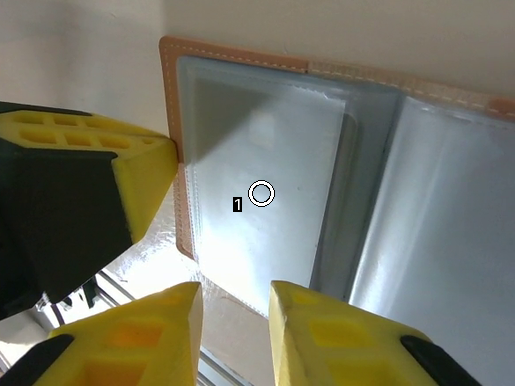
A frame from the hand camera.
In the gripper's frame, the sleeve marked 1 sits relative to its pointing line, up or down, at 0.015 m up.
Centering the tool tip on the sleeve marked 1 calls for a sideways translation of 0.008 m to the right.
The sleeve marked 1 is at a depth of 0.115 m.
